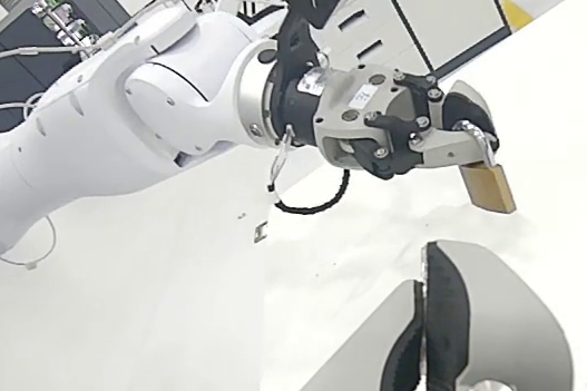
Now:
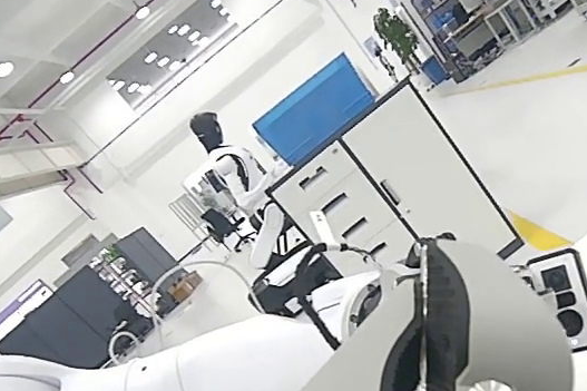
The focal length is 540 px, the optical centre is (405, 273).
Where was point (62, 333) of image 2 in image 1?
[8, 84]
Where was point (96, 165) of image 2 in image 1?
out of view
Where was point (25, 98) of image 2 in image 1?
out of view
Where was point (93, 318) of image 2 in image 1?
[39, 70]
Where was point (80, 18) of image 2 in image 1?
out of view
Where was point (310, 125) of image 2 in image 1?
out of view
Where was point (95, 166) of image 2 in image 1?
out of view
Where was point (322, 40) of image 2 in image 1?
out of view
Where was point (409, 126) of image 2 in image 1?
out of view
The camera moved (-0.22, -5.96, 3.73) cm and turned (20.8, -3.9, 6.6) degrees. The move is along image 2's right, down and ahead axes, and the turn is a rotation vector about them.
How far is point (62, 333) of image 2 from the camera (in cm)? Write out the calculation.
Match in image 1: (8, 84)
Lens distortion: too large to triangulate
Depth by eye ≈ 431.2 cm
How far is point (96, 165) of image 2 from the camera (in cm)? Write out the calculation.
Match in image 1: out of view, so can't triangulate
Depth by eye ≈ 572.4 cm
